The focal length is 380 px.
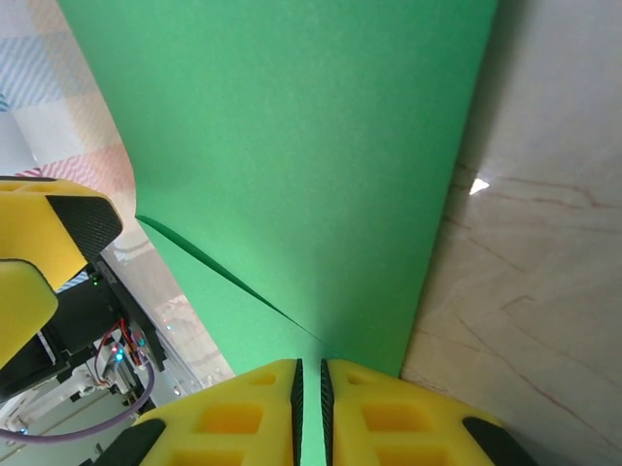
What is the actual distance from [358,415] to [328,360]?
0.079 ft

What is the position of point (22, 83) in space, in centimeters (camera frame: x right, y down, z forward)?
(-23.5, -12.5, 31.4)

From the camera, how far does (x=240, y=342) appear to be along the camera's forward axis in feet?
0.449

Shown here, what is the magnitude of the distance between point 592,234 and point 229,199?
72 millimetres

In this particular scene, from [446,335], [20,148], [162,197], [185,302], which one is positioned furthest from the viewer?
[20,148]

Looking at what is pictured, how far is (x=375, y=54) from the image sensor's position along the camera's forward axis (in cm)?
4.6

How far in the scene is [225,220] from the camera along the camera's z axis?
99 millimetres

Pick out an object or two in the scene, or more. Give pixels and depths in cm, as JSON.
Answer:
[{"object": "paper", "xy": [311, 146], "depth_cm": 6.2}]

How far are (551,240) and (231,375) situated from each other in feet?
0.573

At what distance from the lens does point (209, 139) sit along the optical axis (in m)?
0.087

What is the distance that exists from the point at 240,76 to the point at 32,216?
113mm

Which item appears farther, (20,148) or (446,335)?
(20,148)

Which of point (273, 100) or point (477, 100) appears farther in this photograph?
point (273, 100)

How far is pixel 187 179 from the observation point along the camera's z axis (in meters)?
0.107

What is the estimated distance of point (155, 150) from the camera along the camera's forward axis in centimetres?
11.9

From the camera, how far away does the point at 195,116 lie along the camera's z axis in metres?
0.087

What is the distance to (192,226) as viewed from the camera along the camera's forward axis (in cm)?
12.0

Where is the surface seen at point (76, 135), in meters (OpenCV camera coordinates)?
(-0.142, -0.061, 0.233)
